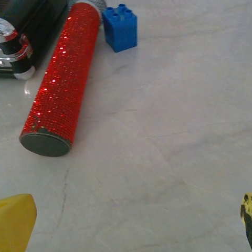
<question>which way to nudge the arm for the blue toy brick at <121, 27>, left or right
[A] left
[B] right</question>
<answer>A</answer>
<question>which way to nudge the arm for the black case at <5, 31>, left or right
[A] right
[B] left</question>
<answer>B</answer>
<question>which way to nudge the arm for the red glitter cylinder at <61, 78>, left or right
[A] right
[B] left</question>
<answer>B</answer>
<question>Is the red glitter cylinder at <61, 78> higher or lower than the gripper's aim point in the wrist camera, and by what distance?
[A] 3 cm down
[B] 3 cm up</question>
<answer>B</answer>
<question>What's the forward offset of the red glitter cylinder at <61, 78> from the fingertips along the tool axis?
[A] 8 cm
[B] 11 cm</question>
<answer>B</answer>
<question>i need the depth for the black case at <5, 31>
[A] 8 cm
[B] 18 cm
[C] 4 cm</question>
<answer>B</answer>
